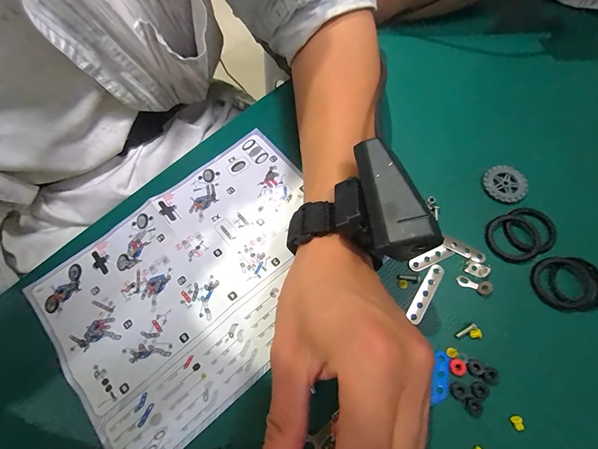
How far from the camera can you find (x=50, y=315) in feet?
0.78

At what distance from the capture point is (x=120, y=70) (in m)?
0.26

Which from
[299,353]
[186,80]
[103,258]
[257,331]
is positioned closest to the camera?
[299,353]

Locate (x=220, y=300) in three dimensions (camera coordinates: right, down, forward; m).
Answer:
(-0.058, 0.056, 0.230)

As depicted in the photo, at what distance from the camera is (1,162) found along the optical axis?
25.5 cm

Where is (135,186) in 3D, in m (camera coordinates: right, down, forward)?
(-0.184, -0.043, 0.351)

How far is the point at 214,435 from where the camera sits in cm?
20.1

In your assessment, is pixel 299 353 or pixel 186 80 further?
pixel 186 80

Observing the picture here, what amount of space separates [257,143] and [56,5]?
0.16 m

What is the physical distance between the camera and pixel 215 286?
233 mm

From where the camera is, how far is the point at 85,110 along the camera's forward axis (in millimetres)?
277

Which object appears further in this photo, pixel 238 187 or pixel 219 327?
pixel 238 187

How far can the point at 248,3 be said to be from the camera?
0.26 m

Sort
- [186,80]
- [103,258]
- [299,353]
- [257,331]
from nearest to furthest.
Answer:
1. [299,353]
2. [257,331]
3. [103,258]
4. [186,80]

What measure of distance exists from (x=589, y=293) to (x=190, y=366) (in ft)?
0.95

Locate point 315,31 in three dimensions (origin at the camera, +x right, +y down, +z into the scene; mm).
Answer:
(13, -152, 246)

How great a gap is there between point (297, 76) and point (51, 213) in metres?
0.30

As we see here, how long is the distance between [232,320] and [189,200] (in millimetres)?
110

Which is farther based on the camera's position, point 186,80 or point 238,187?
point 186,80

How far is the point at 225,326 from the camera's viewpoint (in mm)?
224

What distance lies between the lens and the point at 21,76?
0.731ft

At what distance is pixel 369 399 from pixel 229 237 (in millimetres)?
165

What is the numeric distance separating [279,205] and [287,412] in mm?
157
